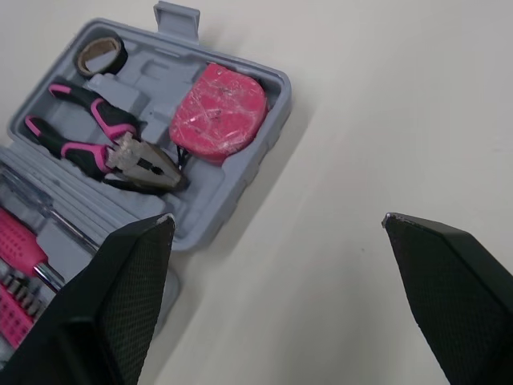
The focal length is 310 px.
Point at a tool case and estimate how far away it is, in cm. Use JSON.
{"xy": [168, 59], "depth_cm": 22.6}
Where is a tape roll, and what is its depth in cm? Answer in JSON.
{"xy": [104, 55], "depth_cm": 25.1}
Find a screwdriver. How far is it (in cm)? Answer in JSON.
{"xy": [22, 253], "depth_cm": 19.7}
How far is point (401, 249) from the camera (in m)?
0.093
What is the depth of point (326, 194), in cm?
17.3
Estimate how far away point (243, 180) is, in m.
0.178
